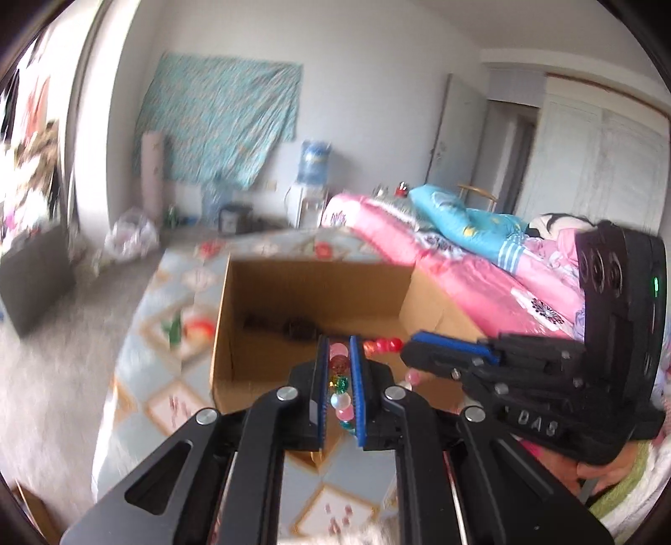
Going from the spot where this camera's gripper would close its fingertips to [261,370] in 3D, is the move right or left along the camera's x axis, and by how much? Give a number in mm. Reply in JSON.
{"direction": "left", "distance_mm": 97}

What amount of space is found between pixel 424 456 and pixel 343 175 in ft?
8.01

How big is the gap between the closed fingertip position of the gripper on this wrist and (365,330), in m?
0.30

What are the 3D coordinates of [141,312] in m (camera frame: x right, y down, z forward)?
(-0.327, 0.050, 0.343)

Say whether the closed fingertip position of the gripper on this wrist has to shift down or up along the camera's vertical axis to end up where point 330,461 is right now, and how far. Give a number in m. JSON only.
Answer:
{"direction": "down", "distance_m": 0.155}

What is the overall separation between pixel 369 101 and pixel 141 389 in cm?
253.8

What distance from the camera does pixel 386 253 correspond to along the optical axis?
2.522 ft

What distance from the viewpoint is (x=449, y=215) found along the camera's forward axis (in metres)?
0.87

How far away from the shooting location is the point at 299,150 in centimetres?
201.7

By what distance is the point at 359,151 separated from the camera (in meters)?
2.18

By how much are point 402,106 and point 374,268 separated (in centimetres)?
243.5

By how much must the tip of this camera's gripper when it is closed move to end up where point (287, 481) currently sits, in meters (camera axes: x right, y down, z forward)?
(-0.048, 0.163, 0.067)

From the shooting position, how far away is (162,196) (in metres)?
1.64

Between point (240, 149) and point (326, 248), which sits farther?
point (240, 149)

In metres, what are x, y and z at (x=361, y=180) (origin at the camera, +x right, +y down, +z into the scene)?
(0.248, -0.986, 2.338)

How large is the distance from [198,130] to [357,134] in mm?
1390

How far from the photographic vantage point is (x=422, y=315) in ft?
1.31

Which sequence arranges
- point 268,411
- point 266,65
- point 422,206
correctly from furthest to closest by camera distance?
point 266,65, point 422,206, point 268,411

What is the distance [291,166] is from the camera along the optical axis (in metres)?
2.07

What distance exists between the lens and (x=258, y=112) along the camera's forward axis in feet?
5.57

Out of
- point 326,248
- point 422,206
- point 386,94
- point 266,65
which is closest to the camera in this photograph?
point 326,248

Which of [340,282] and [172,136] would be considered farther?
[172,136]

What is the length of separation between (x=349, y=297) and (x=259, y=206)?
1979 millimetres

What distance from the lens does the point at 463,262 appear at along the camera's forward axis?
0.72 meters

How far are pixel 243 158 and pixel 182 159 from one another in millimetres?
527

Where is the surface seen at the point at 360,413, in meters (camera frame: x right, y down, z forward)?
(0.008, 0.040, 0.072)
